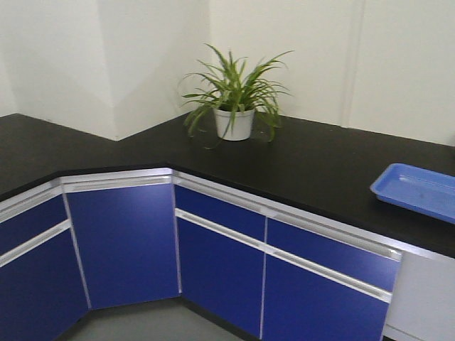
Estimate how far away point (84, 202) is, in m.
1.27
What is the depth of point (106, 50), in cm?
135.2
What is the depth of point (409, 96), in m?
1.39
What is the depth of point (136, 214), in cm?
132.7
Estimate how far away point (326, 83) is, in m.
1.53
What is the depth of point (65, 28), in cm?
123.6
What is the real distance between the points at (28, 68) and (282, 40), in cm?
108.0
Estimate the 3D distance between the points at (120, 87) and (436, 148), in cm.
126.9
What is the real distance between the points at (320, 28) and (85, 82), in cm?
97.0
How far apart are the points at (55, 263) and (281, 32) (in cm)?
134.1
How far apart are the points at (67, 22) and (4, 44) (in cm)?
39.9
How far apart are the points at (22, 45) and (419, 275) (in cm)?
173.4
